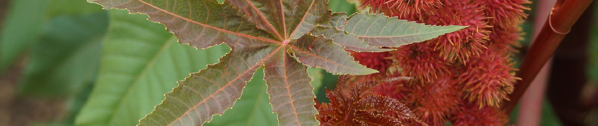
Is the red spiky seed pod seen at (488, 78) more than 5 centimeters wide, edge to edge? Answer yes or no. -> No.
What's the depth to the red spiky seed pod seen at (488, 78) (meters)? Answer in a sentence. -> The camera sees the red spiky seed pod seen at (488, 78) at a depth of 0.259 meters.
